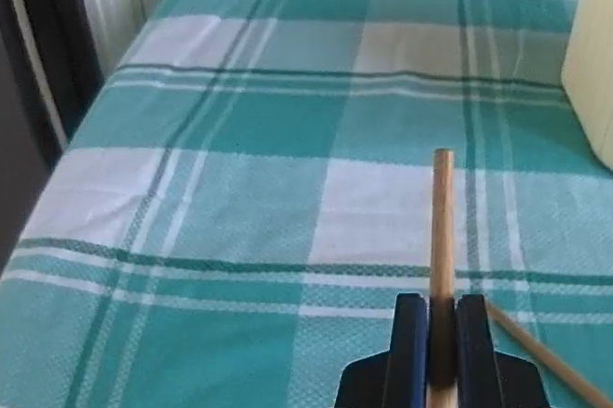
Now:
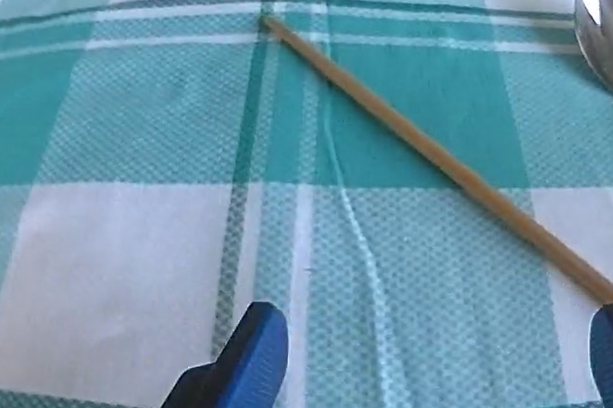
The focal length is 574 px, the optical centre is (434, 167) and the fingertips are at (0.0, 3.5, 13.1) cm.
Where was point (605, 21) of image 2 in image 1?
out of view
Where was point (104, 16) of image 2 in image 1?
[311, 279]
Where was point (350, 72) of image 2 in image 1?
[558, 355]
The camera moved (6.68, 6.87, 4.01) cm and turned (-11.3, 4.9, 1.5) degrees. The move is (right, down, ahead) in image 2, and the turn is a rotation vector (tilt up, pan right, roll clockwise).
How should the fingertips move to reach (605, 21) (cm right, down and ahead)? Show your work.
Match in image 1: out of view, so can't triangulate
Depth ≈ 22.8 cm
Right of the camera ≈ 7.1 cm
Down from the camera ≈ -6.1 cm
From the fingertips = (right, down, depth) - fingertips = (7.1, -6.1, 22.8) - (0.0, 3.5, 13.1) = (7.1, -9.6, 9.7) cm
Between the fingers? no
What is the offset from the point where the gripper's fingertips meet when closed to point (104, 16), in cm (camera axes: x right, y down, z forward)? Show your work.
Match in image 1: (311, 279)
Lens distortion: too large to triangulate
Depth ≈ 21.7 cm
Right of the camera ≈ -14.6 cm
Down from the camera ≈ -6.7 cm
From the fingertips = (right, down, depth) - fingertips = (-14.6, -6.7, 21.7) - (0.0, 3.5, 13.1) = (-14.6, -10.2, 8.6) cm
Between the fingers? no
